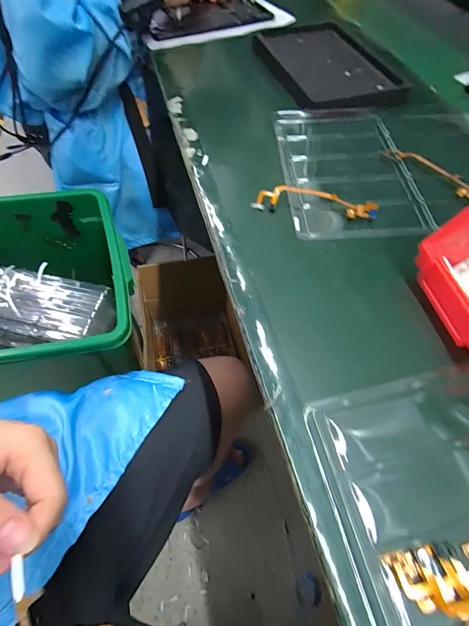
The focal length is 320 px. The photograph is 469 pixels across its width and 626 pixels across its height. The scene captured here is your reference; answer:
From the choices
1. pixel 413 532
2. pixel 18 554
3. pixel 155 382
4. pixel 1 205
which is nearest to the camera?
pixel 18 554

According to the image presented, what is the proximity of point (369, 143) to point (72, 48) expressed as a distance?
18.12 inches

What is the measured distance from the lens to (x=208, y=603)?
0.730 meters

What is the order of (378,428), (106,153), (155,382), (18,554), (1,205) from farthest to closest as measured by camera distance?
1. (106,153)
2. (1,205)
3. (155,382)
4. (378,428)
5. (18,554)

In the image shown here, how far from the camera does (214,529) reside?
0.818m

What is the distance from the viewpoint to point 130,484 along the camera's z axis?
0.396 metres

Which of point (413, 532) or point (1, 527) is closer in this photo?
point (1, 527)

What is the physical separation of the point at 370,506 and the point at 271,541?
737mm

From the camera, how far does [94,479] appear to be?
0.342 meters

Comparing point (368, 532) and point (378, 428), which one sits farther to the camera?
point (378, 428)

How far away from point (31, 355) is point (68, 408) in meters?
0.089

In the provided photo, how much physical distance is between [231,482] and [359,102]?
859 mm

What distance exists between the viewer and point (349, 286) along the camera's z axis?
1.005ft

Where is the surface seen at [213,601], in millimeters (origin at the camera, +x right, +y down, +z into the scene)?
(-46, 651, 732)

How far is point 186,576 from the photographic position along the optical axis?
2.474ft

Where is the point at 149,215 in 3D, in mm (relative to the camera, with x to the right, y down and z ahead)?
(-192, -222, 737)

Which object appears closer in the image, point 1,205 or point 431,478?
point 431,478

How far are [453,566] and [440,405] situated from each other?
0.314ft

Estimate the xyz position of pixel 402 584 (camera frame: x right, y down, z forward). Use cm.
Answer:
(9.3, 15.0, 18.0)

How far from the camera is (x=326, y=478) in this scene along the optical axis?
211 millimetres

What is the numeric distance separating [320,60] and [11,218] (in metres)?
0.588

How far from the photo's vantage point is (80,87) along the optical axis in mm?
535

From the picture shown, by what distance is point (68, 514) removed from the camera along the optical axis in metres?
0.314
